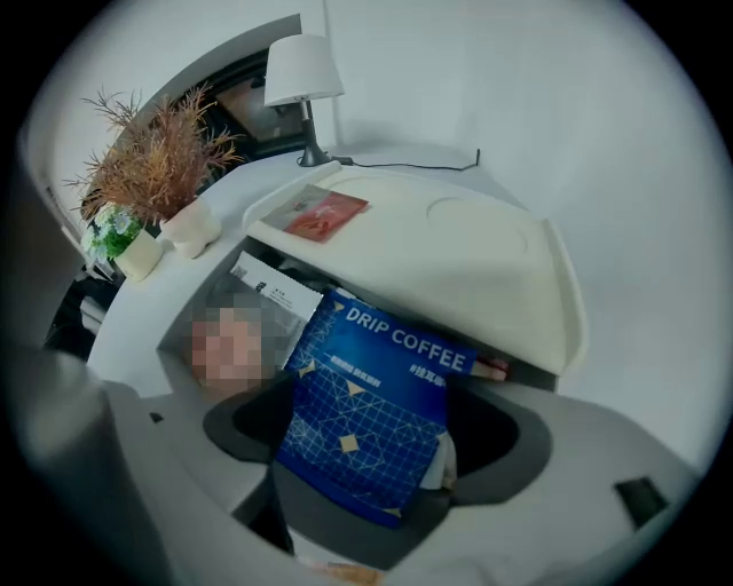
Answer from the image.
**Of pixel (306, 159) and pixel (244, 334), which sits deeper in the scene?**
I think pixel (306, 159).

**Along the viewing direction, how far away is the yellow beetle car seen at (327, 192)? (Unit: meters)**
I can't find the yellow beetle car in this picture.

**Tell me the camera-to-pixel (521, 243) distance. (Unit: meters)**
Estimated at 0.100 meters.

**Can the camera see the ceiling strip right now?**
No.

